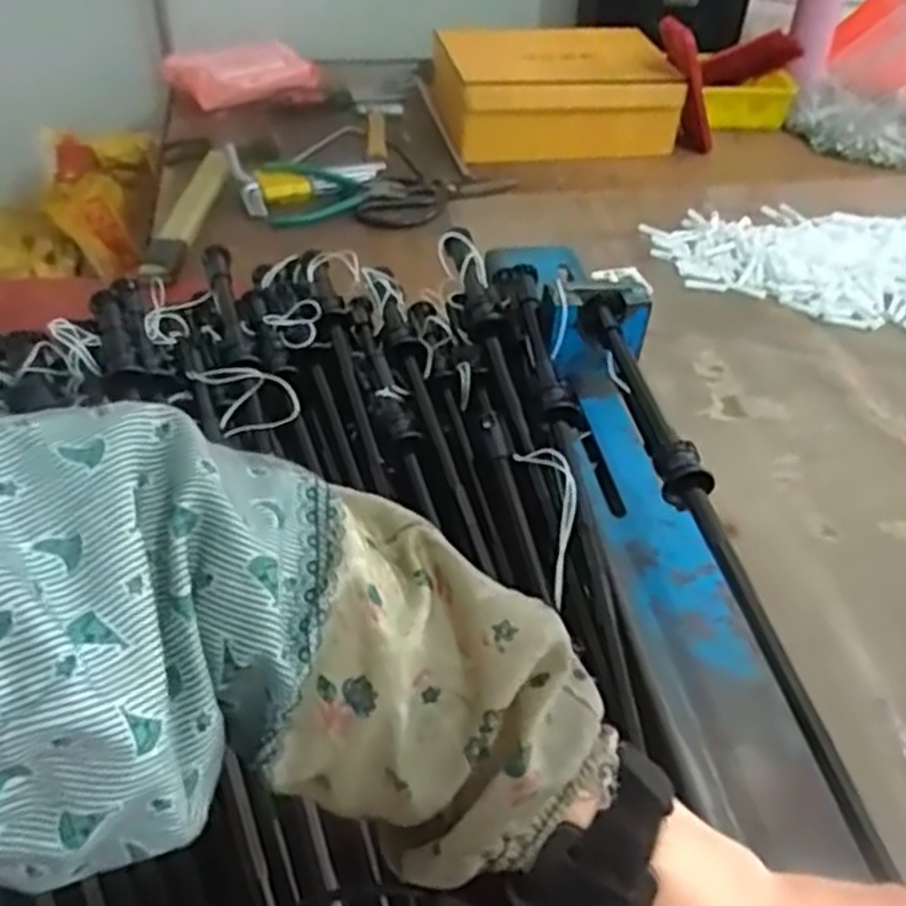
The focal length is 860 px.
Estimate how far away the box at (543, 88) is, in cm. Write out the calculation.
Opposite edges: (433, 97), (685, 94)
Actual span ≈ 31.9 cm
Span in pixels = √((685 - 433)² + (97 - 94)²) = 252 px
Distance from the camera = focal length · actual span / span in pixels = 860 · 31.9 / 252 = 108.9 cm
